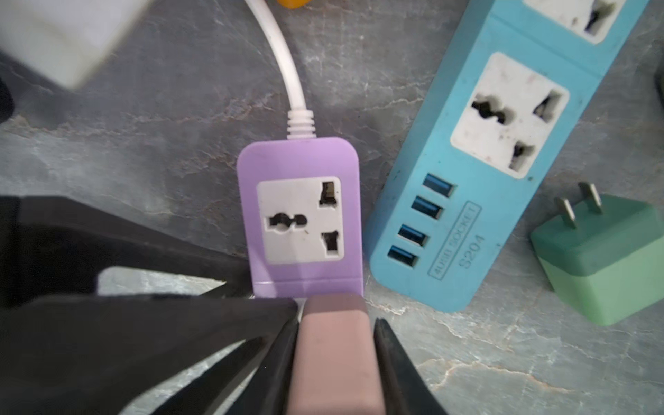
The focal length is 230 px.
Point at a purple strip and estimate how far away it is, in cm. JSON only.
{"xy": [302, 162], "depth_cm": 9.1}
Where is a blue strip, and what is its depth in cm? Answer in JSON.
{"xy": [467, 215], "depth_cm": 9.5}
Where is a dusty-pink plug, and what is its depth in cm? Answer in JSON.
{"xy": [334, 359], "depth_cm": 6.9}
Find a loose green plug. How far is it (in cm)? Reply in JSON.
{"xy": [607, 258], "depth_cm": 10.2}
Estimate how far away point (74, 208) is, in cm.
7.2
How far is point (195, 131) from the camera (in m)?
0.120
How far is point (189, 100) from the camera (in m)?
0.117
